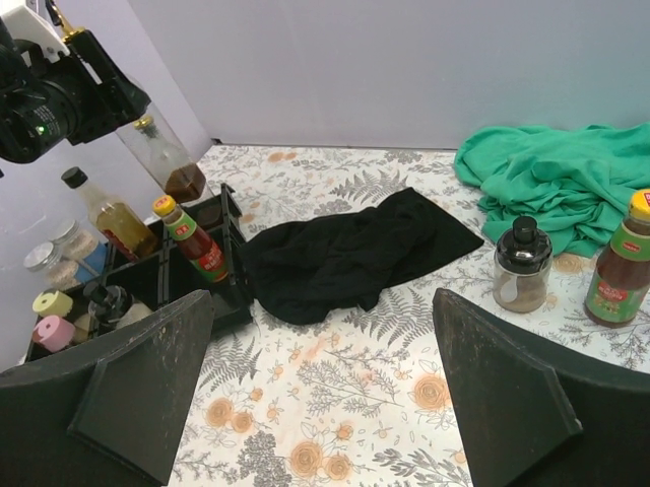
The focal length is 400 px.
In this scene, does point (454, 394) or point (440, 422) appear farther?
point (440, 422)

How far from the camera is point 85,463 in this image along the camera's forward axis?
0.073 meters

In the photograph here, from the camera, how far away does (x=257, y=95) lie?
922 mm

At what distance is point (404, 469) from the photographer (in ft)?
1.447

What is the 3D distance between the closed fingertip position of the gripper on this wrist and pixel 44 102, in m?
0.387

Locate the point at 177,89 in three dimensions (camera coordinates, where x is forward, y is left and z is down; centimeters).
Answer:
(100.4, 37.5, -40.1)

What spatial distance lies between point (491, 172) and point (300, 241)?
327 millimetres

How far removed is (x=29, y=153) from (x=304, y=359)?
40.2 centimetres

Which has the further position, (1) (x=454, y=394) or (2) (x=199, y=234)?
(2) (x=199, y=234)

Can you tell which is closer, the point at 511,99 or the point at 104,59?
the point at 104,59

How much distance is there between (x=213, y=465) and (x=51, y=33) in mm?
525

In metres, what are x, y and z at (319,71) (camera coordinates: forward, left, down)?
(0.804, 0.012, -0.357)

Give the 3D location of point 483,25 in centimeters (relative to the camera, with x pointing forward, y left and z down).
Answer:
(61.7, -24.8, -34.8)

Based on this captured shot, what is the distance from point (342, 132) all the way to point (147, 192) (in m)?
0.497

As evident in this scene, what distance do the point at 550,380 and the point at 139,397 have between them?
8.6 centimetres

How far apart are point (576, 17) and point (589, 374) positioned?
0.679 m

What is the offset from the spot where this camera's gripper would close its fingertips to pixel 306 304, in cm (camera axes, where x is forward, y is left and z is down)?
(44.9, 2.7, 6.6)

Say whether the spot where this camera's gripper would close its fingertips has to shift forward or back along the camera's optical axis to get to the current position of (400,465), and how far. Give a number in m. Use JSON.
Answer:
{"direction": "forward", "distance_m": 0.296}

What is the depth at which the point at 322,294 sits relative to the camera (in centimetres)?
57.2

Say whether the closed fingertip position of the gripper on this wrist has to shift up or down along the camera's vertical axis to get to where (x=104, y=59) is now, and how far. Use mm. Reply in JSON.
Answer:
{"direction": "up", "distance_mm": 228}

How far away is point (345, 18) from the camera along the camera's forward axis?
27.51 inches

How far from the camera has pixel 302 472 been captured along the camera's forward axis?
1.544ft

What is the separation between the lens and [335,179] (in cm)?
82.2

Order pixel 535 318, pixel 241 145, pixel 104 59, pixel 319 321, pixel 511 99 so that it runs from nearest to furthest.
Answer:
pixel 104 59
pixel 535 318
pixel 319 321
pixel 511 99
pixel 241 145

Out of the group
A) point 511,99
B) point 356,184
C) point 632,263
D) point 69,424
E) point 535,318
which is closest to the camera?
point 69,424

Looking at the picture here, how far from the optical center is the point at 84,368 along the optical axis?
0.074 meters

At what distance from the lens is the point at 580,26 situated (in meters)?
0.568
